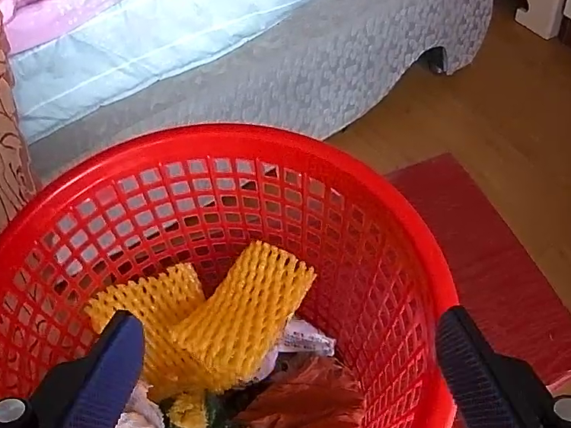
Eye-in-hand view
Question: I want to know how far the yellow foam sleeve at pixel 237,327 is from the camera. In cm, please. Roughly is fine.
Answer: Its depth is about 23 cm.

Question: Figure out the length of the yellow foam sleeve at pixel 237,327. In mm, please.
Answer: I'd say 77 mm.

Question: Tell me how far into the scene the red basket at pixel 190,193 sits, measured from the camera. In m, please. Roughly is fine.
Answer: About 0.24 m.

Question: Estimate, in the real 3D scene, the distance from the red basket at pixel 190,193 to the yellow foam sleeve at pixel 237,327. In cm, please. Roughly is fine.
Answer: Just about 7 cm.

